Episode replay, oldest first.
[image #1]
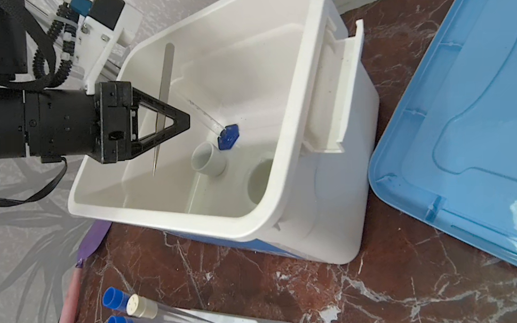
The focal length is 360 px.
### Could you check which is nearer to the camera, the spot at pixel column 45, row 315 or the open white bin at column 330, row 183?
The open white bin at column 330, row 183

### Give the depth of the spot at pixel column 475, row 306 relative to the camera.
300 mm

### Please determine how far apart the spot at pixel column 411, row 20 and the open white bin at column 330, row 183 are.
248 mm

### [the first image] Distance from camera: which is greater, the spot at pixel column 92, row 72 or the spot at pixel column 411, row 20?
The spot at pixel column 411, row 20

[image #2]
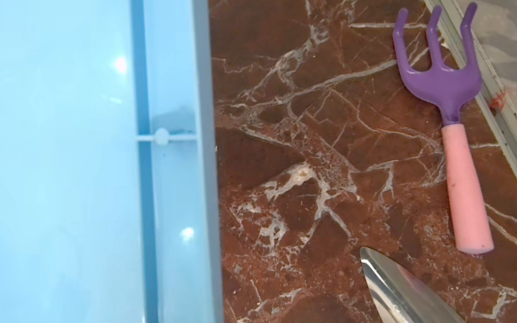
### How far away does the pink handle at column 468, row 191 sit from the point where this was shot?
328 mm

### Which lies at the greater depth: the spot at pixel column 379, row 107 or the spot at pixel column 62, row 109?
The spot at pixel column 379, row 107

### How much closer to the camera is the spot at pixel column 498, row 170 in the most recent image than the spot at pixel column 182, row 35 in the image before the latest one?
83 mm

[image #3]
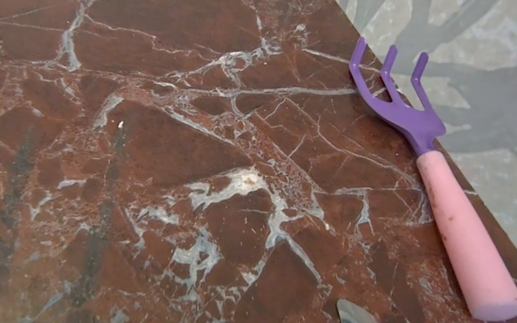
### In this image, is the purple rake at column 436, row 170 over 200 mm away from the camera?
Yes

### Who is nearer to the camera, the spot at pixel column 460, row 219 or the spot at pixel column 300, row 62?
The spot at pixel column 460, row 219

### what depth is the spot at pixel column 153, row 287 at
175 mm

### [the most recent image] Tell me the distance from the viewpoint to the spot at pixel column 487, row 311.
216 mm

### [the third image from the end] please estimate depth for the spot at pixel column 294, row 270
402 mm

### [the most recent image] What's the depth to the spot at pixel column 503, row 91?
325 mm

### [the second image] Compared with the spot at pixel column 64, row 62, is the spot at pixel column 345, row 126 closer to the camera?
No

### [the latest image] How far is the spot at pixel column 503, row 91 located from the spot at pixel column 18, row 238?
366 mm

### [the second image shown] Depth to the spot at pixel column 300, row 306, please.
336 mm

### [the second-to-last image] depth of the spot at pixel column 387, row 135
361 mm

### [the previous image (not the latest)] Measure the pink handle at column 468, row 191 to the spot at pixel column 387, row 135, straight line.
78 mm

